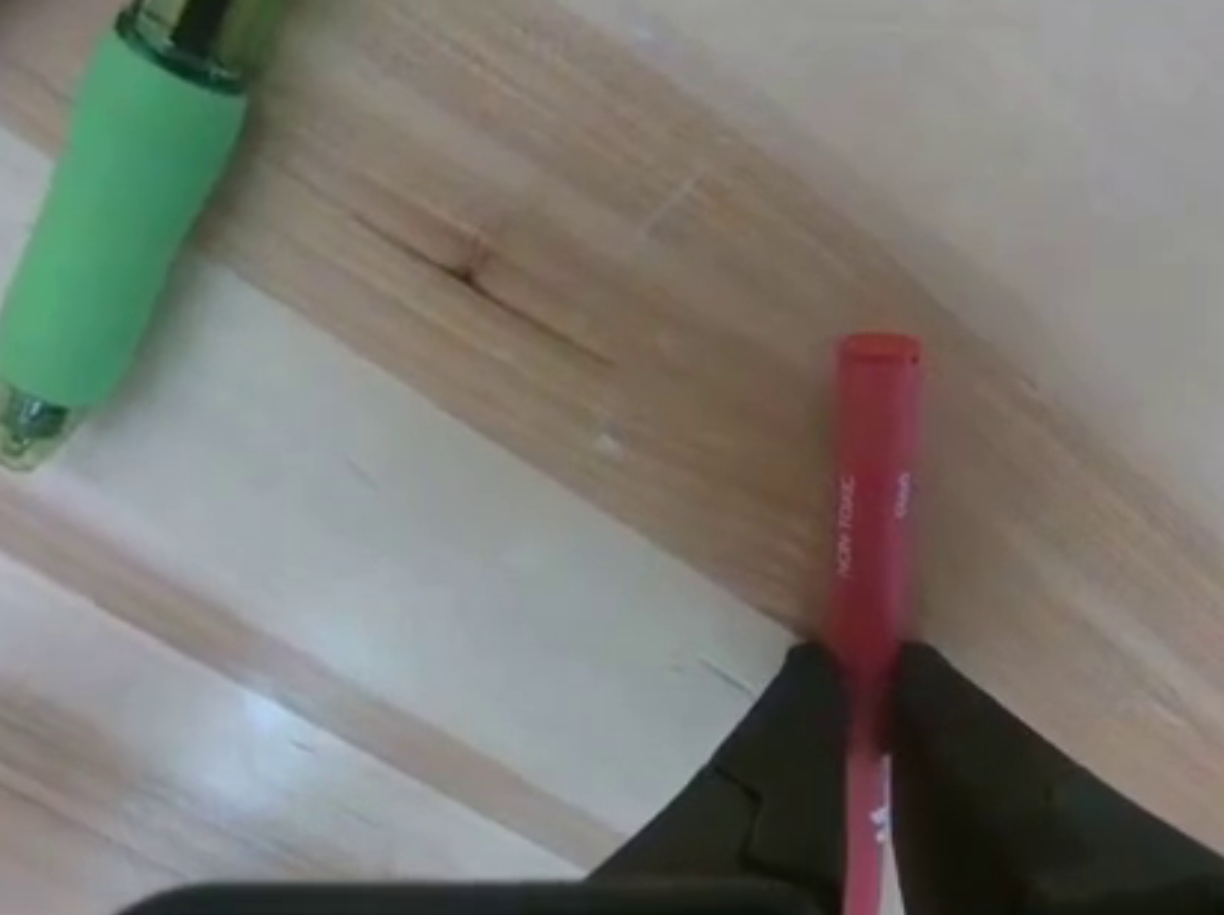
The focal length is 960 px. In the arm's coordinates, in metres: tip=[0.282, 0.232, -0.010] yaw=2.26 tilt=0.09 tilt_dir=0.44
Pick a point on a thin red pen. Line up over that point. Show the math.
Thin red pen: at (869, 543)
Going straight down, the gripper lands at: (851, 666)
Offset right in the image ≈ 0.001 m
Offset up in the image ≈ 0.019 m
Image right, in the arm's axes = (cos(yaw), sin(yaw)) = (cos(2.26), sin(2.26)) = (-0.636, 0.772)
Image up, in the arm's axes = (-sin(yaw), cos(yaw)) = (-0.772, -0.636)
Move = offset right * image right + offset up * image up = 0.001 * (-0.636, 0.772) + 0.019 * (-0.772, -0.636) = (-0.015, -0.011) m
Target = tip + move = (0.282, 0.232) + (-0.015, -0.011) = (0.267, 0.221) m
Length of the move = sqrt((-0.015)^2 + (-0.011)^2) = 0.019 m
Already lined up (within 0.02 m)? 0.019 < 0.02, so yes
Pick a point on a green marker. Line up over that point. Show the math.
Green marker: at (111, 199)
Going straight down, the gripper lands at: (851, 666)
Offset right in the image ≈ -0.068 m
Offset up in the image ≈ 0.052 m
Image right, in the arm's axes = (cos(yaw), sin(yaw)) = (cos(2.26), sin(2.26)) = (-0.636, 0.772)
Image up, in the arm's axes = (-sin(yaw), cos(yaw)) = (-0.772, -0.636)
Move = offset right * image right + offset up * image up = -0.068 * (-0.636, 0.772) + 0.052 * (-0.772, -0.636) = (0.003, -0.086) m
Target = tip + move = (0.282, 0.232) + (0.003, -0.086) = (0.285, 0.146) m
Length of the move = sqrt(0.003^2 + (-0.086)^2) = 0.086 m
Already lined up (within 0.02 m)? 0.086 >= 0.02, so no
